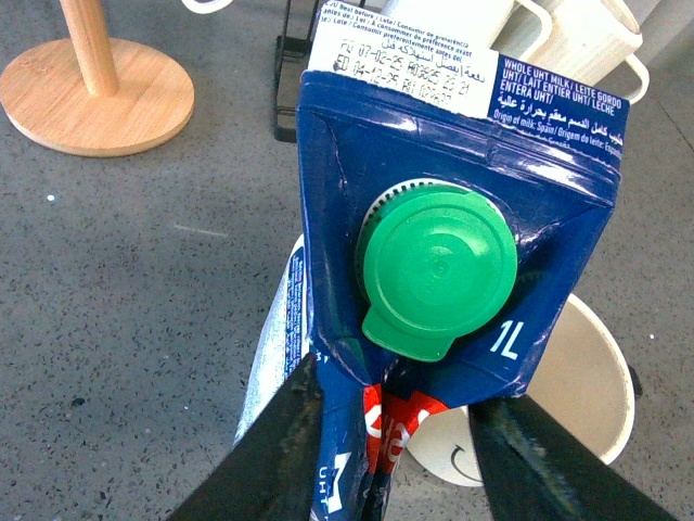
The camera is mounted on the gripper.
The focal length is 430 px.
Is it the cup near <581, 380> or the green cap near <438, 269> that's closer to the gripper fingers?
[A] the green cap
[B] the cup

A

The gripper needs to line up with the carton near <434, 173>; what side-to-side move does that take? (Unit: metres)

Right by 0.008 meters.

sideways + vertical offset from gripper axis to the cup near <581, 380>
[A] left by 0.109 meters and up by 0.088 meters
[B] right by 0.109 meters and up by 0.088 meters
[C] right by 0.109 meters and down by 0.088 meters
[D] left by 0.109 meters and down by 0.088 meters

C

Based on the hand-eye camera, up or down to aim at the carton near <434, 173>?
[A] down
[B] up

B

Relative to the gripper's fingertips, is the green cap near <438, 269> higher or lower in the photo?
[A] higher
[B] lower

A

